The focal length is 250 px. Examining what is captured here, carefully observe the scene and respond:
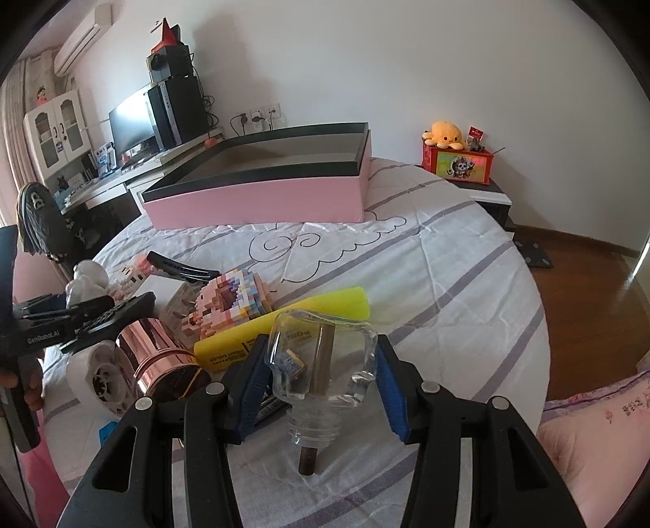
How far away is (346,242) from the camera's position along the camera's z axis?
20.6cm

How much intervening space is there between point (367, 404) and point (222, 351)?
8.1cm

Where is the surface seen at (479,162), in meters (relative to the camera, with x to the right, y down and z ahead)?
(0.736, -0.537, 0.896)

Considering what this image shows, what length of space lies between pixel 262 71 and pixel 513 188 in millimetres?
1560

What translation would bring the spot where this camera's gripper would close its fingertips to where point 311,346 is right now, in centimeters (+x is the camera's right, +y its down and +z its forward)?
(-0.5, -0.8, -2.7)

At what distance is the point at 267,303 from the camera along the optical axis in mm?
154

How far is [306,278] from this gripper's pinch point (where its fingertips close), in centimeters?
6.4

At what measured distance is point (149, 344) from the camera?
10.5 cm

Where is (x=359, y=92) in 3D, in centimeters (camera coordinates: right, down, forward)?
(19.5, -91.3, 97.2)

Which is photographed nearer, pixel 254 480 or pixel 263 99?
pixel 254 480

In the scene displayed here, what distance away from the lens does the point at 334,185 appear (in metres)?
0.209

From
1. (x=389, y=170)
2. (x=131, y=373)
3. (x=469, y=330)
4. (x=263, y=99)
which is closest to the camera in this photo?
(x=131, y=373)

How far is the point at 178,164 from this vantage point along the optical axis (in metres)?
0.928

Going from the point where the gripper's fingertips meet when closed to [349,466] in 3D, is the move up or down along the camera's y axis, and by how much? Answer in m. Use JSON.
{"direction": "down", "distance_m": 0.046}

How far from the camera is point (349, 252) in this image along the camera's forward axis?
0.195 m

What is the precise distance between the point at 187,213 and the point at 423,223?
0.258m

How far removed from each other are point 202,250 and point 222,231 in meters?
0.033

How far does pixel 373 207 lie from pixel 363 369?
0.185 metres

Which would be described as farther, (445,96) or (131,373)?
(445,96)

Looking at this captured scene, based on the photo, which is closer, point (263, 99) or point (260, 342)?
point (260, 342)

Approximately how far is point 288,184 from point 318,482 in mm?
222

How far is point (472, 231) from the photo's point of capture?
0.195m

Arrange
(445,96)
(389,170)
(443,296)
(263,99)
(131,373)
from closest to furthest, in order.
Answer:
1. (131,373)
2. (443,296)
3. (389,170)
4. (445,96)
5. (263,99)

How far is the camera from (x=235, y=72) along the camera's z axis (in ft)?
3.113

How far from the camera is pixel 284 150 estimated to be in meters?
0.412

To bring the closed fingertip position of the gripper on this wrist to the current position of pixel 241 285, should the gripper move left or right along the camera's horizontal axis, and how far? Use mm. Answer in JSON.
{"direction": "left", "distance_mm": 51}

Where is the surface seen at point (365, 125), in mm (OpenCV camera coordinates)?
(74, -247, 346)
